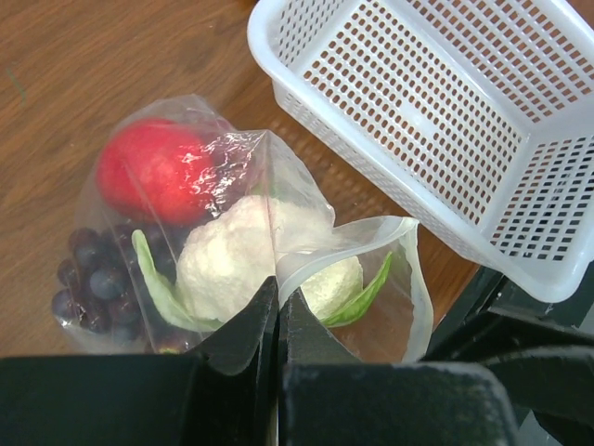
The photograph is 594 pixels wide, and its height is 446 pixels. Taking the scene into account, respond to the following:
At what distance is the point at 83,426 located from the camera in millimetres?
30

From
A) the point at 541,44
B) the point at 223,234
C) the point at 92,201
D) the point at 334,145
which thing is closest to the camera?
the point at 223,234

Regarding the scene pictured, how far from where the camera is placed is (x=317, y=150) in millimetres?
368

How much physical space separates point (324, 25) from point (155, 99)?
7.19 inches

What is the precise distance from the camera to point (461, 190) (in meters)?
0.406

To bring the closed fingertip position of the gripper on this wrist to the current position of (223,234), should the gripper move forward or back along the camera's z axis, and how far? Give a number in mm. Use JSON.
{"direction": "forward", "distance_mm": 54}

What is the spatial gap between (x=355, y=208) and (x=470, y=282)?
160 millimetres

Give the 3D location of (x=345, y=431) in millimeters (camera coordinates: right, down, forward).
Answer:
(4, 18, 31)

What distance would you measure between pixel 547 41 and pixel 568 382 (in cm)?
39.5

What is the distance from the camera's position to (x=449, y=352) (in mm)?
171

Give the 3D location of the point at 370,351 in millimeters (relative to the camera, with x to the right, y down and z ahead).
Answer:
(66, 123, 354)

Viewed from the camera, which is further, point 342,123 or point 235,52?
point 235,52

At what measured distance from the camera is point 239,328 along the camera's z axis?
94 millimetres

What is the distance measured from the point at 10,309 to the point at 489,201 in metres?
0.473

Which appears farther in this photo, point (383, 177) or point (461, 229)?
point (383, 177)

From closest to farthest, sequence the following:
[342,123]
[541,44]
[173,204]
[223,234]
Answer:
[223,234] < [173,204] < [342,123] < [541,44]

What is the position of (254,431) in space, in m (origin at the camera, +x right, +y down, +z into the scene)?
(-0.008, 0.035, 0.061)

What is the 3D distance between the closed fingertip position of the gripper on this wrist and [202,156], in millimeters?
134

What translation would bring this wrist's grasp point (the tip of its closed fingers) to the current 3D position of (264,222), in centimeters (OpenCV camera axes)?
(-1.4, -2.6, 5.3)

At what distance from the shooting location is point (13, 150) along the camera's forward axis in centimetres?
29.0

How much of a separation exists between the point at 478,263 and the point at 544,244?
61mm

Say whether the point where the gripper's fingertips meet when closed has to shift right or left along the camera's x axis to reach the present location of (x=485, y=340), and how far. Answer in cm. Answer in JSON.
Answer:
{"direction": "right", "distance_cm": 9.1}

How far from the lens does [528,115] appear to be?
43.3 cm

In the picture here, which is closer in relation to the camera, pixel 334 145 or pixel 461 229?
pixel 461 229

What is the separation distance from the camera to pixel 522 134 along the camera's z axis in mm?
443

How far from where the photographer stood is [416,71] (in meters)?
0.408

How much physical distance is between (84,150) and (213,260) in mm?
193
